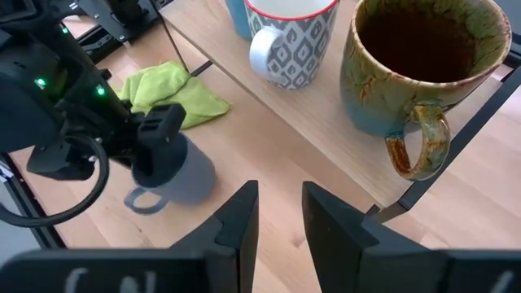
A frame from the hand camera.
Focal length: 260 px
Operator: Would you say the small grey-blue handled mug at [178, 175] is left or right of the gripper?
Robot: left
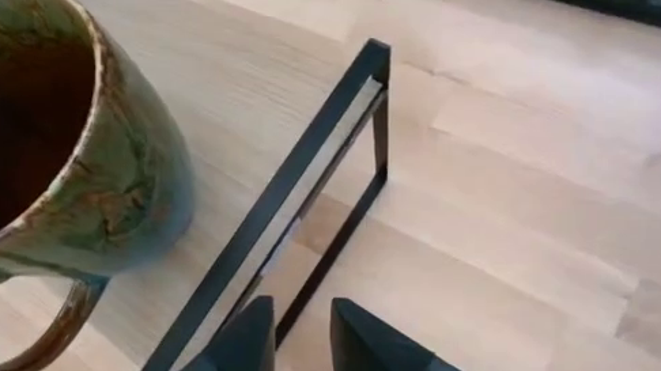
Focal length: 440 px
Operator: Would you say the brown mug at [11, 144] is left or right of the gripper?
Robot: left
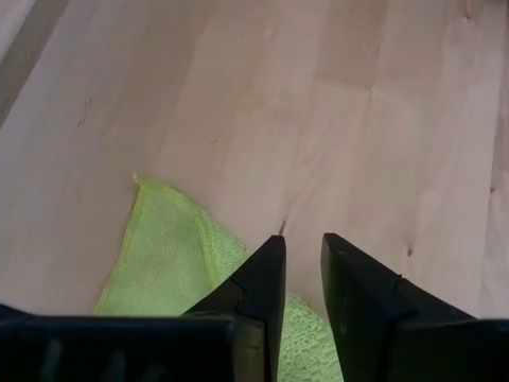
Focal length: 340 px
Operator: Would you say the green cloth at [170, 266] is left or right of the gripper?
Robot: left
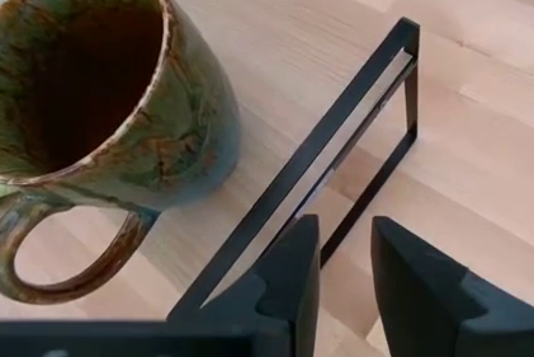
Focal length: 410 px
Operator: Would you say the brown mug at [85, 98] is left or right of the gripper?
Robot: left
